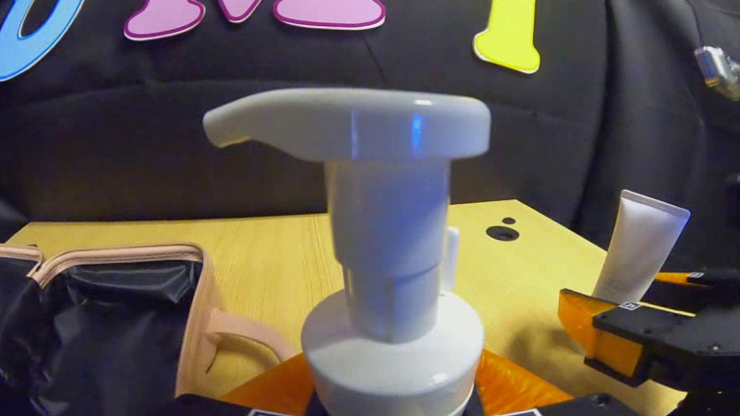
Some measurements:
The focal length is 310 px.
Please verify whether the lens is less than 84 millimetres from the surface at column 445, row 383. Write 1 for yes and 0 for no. 1
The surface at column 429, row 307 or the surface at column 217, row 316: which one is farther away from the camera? Comparing the surface at column 217, row 316 and the surface at column 429, row 307, the more distant object is the surface at column 217, row 316.
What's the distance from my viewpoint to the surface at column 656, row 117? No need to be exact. The estimated depth of the surface at column 656, row 117 from the camera is 471 millimetres.
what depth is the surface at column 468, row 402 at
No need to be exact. The surface at column 468, row 402 has a depth from the camera of 81 millimetres.
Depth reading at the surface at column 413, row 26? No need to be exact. Along the camera's viewing axis, the surface at column 413, row 26 is 390 millimetres out.
